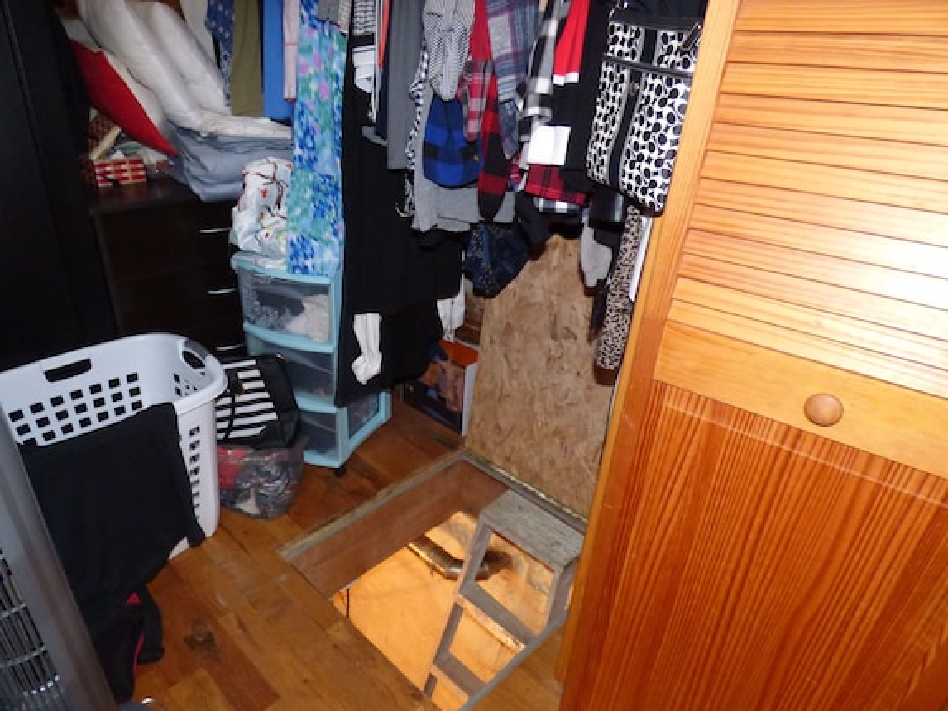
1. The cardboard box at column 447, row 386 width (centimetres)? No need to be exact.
23 centimetres.
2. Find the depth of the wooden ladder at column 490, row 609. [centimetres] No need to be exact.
199 centimetres.
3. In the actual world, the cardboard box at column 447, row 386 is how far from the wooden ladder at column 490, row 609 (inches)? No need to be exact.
24 inches.
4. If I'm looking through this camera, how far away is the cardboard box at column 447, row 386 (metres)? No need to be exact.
2.17 metres.
